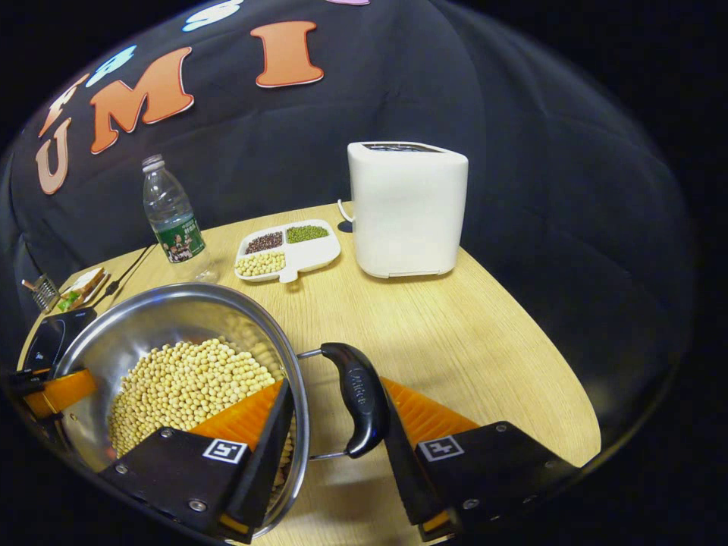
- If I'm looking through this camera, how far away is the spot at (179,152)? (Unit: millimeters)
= 388
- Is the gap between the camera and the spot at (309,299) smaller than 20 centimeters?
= no
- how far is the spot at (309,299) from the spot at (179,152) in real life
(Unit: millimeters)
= 544
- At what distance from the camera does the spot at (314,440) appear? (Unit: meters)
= 0.132
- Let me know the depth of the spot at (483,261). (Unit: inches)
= 28.4
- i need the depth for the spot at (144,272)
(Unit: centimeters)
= 33.0
